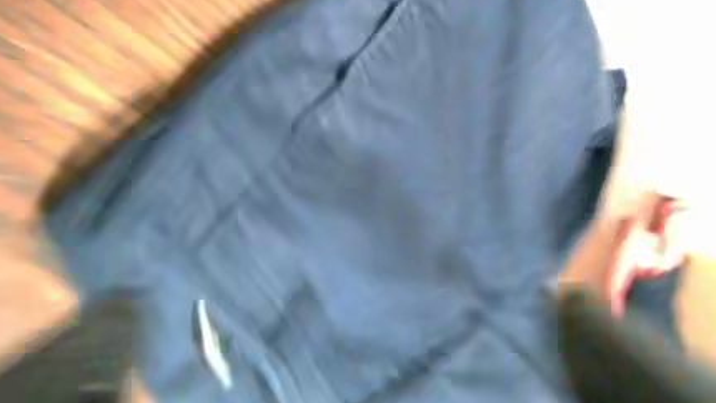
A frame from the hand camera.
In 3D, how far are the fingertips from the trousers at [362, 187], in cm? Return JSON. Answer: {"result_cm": 19.4}
